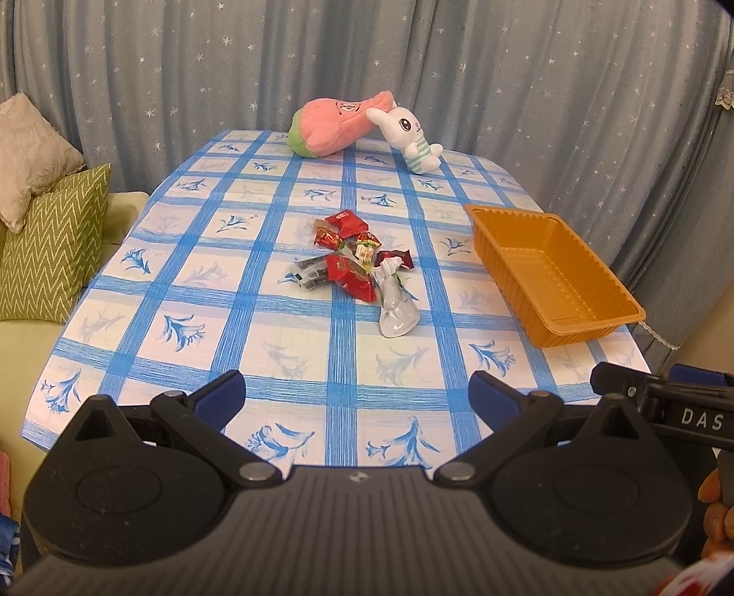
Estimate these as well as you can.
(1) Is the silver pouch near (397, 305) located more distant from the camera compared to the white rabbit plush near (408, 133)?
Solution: No
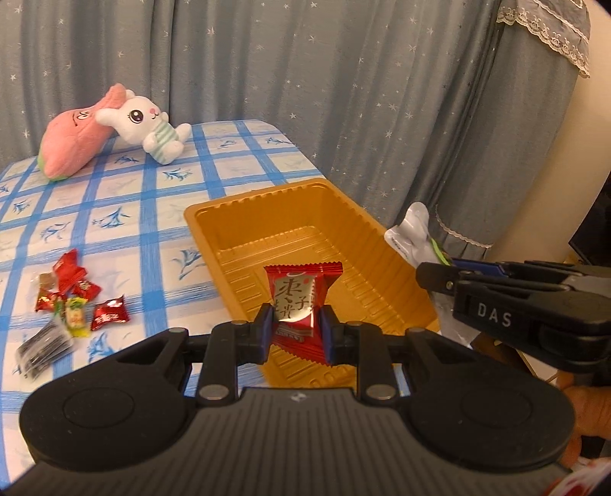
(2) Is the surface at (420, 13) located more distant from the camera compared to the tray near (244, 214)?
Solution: Yes
